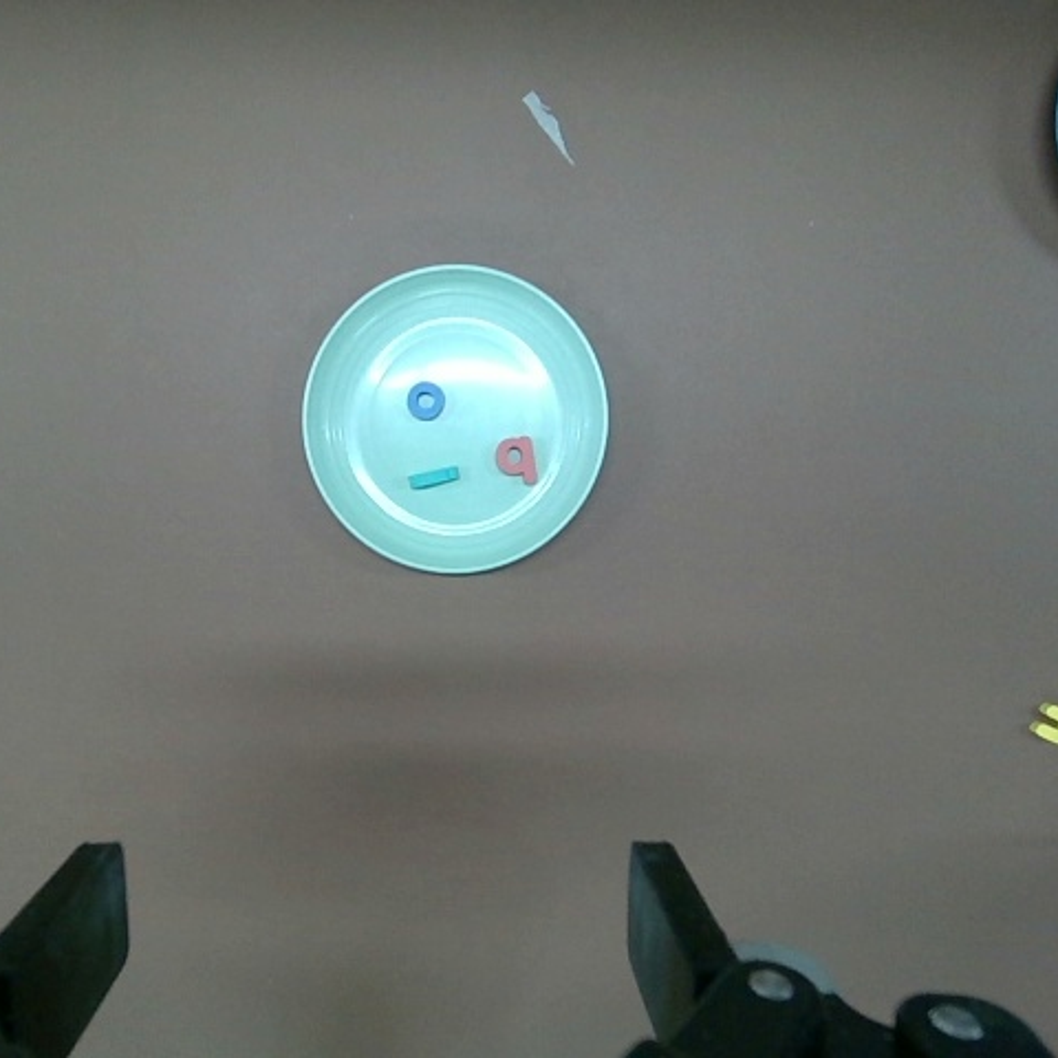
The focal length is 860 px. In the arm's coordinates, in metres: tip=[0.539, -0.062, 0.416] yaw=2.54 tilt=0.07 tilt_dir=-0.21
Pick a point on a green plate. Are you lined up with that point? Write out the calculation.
Green plate: pixel (455, 391)
Going straight down, the gripper lands at: (456, 563)
Error right in the image ≈ 0.000 m
Error up in the image ≈ 0.114 m
Image right, in the arm's axes = (cos(yaw), sin(yaw)) = (cos(2.54), sin(2.54)) = (-0.824, 0.566)
Image up, in the arm's axes = (-sin(yaw), cos(yaw)) = (-0.566, -0.824)
Move = error right × image right + error up × image up = 0.000 × (-0.824, 0.566) + 0.114 × (-0.566, -0.824) = (-0.065, -0.094) m
Target = tip + move = (0.539, -0.062) + (-0.065, -0.094) = (0.474, -0.156) m
Length of the move = √((-0.065)² + (-0.094)²) = 0.114 m
Lined up (within 0.02 m)? 0.114 ≥ 0.02, so no
